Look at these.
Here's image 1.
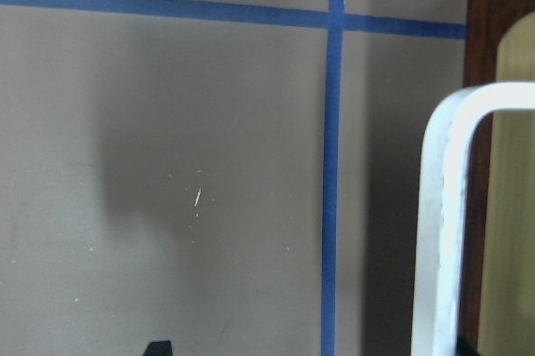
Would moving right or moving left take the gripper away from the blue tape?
Left

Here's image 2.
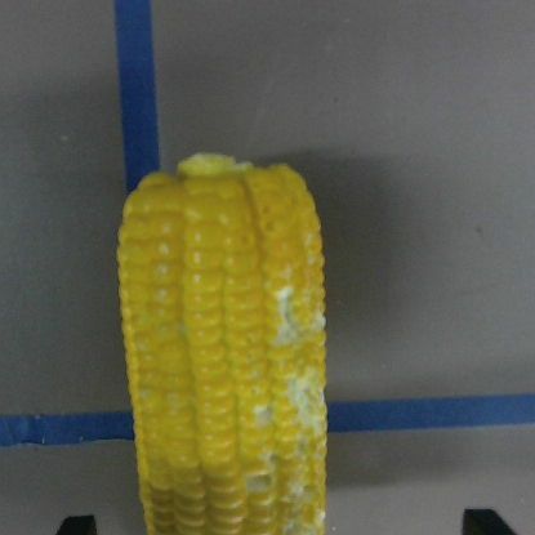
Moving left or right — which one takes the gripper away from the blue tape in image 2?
Right

